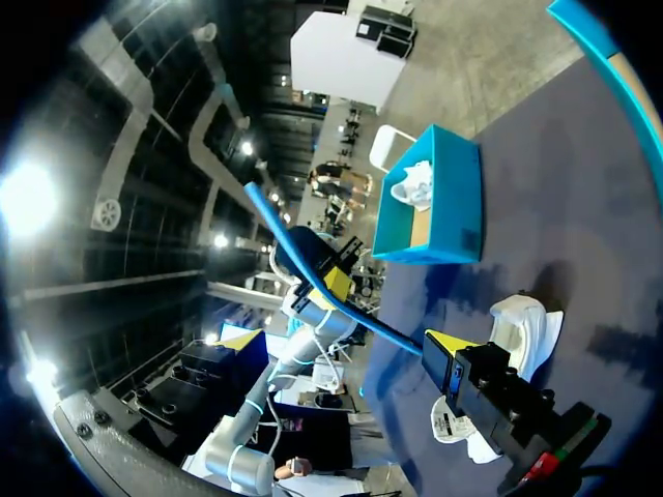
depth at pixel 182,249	4.7 m.
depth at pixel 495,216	0.4 m.
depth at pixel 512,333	0.2 m.
